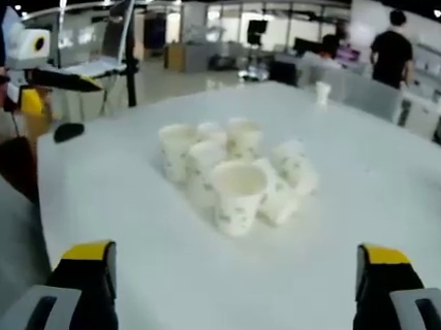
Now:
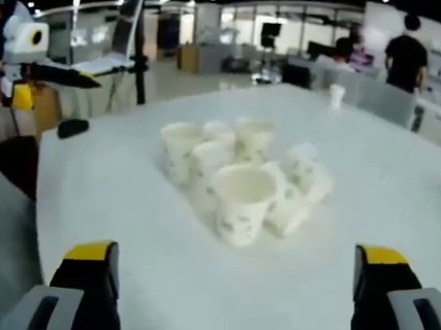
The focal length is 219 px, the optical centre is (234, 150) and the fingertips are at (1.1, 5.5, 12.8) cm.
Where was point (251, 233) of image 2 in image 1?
[246, 224]
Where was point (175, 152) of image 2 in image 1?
[172, 152]
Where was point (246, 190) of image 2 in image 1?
[241, 184]
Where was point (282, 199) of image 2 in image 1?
[273, 192]
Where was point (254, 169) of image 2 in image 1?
[247, 165]
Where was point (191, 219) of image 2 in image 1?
[189, 214]
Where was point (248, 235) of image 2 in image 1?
[243, 225]
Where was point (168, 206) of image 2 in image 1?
[166, 205]
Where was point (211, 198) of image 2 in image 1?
[209, 194]
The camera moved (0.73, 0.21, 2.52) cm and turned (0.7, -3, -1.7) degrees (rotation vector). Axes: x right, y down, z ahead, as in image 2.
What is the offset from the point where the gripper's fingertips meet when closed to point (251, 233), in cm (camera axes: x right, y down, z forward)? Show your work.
In image 1: (246, 224)
Lens distortion: small
Corrected for the turn = (246, 224) rotated by (-0.7, 3, 1.7) degrees = (255, 228)
Shift in y = 228 - 233 = -5 px, too small to triangulate
Depth by eye ≈ 24.3 cm
Right of the camera ≈ 2.0 cm
Down from the camera ≈ 9.8 cm
From the fingertips = (right, down, depth) - fingertips = (2.0, 9.8, 24.3) - (1.1, 5.5, 12.8) = (0.9, 4.3, 11.5) cm
If I closed now, would that point be between the fingertips? no
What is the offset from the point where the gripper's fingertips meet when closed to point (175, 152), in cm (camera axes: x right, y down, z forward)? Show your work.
In image 1: (172, 152)
Lens distortion: small
Corrected for the turn = (172, 152) rotated by (-0.7, 3, 1.7) degrees = (184, 153)
Shift in x = 184 - 175 = 9 px, too small to triangulate
Depth by eye ≈ 32.2 cm
Right of the camera ≈ -8.9 cm
Down from the camera ≈ 0.3 cm
From the fingertips = (right, down, depth) - fingertips = (-8.9, 0.3, 32.2) - (1.1, 5.5, 12.8) = (-10.0, -5.2, 19.4) cm
If I closed now, would that point be between the fingertips? no
